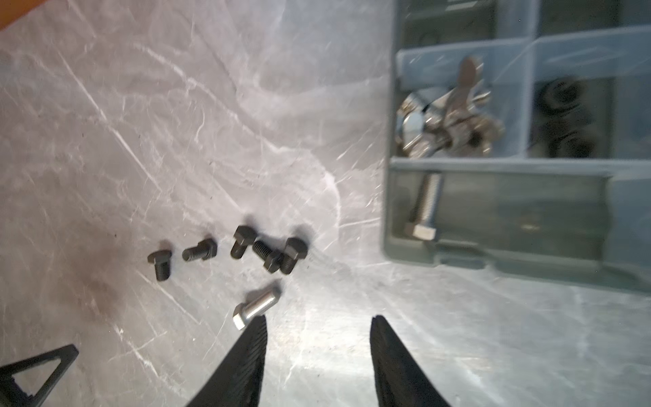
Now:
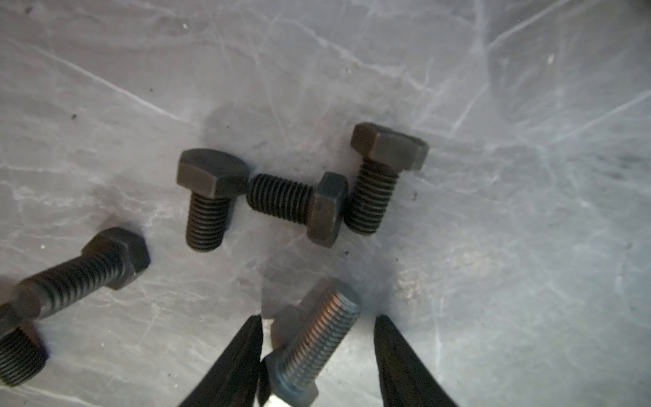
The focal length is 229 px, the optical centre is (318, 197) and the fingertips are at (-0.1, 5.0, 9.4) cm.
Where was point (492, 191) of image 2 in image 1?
[333, 276]
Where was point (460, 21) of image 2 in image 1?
[332, 215]
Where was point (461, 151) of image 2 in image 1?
[325, 258]
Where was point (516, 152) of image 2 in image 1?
[343, 265]
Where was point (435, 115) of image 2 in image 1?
[319, 242]
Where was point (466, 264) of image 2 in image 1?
[321, 300]
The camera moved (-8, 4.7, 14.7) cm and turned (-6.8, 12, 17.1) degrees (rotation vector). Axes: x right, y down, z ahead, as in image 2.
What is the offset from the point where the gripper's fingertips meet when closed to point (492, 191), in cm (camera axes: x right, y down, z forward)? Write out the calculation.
Same point in image 1: (333, 276)
Lens distortion: small
With the camera's turn undone = (333, 276) rotated by (6.8, -12, -17.1) degrees = (304, 246)
Parallax in x = 304 - 492 = -188 px
Pixels from centre = 304 - 318 = -14 px
Depth = (focal length * move right - pixels from centre * move ahead) / parallax = (229 * (-8) - (-14) * 14.7) / (-188) = (-1832 - (-205.8)) / (-188) = -1626.2 / (-188) = 8.7 cm
Right of the camera = (x - centre x) * depth / focal length = (492 - 318) * 8.7 / 229 = 6.6 cm
Down from the camera = (y - centre y) * depth / focal length = (191 - 197) * 8.7 / 229 = -0.2 cm
From the fingertips = (right, down, depth) - fingertips = (6.6, -0.2, 8.7) - (-0.1, 5.0, 9.4) = (6.7, -5.2, -0.7) cm
Between the fingers? no
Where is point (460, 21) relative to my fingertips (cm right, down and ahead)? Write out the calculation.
Same point in image 1: (332, 215)
Lens distortion: small
With the camera's turn undone = (332, 215) rotated by (6.8, -12, -17.1) degrees = (285, 190)
Parallax in x = 285 - 460 = -175 px
Pixels from centre = 285 - 318 = -33 px
Depth = (focal length * move right - pixels from centre * move ahead) / parallax = (229 * (-8) - (-33) * 14.7) / (-175) = (-1832 - (-485.1)) / (-175) = -1346.9 / (-175) = 7.7 cm
Right of the camera ~ 4.8 cm
Down from the camera ~ -5.5 cm
From the fingertips = (right, down, depth) - fingertips = (4.8, -5.5, 7.7) - (-0.1, 5.0, 9.4) = (4.9, -10.5, -1.7) cm
Between the fingers? no
